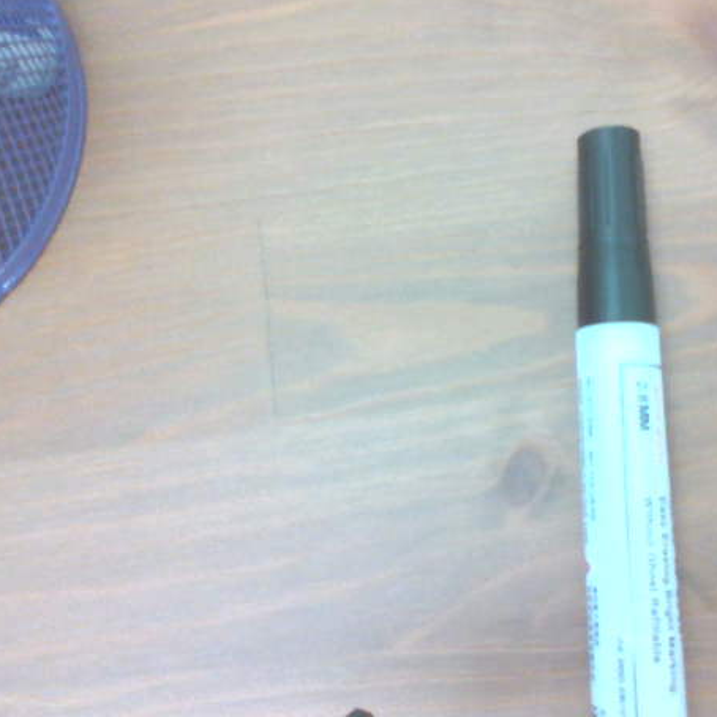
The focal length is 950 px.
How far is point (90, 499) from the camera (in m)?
0.193
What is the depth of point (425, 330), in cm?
19.3
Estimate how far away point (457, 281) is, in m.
0.194
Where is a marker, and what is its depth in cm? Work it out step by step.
Pixel: (638, 676)
Edges: (582, 426), (664, 420)
Span in pixels = √((664 − 582)² + (426 − 420)²) = 82 px
True span ≈ 1.5 cm
Depth = focal length × true span / span in pixels = 950 × 1.5 / 82 = 17.4 cm
